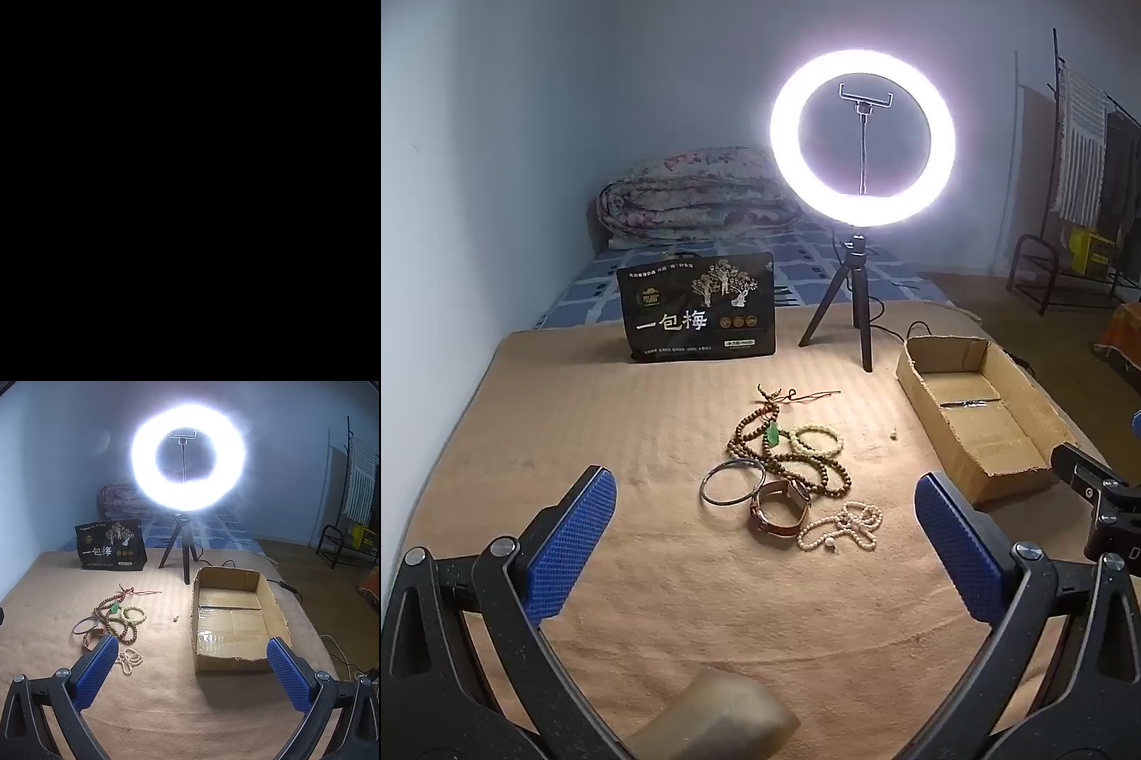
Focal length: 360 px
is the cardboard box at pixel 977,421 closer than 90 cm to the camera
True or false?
true
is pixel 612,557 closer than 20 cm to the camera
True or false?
false
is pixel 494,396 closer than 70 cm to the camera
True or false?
true
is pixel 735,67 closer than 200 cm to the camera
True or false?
true
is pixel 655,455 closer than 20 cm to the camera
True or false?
false
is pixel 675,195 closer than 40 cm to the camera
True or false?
false
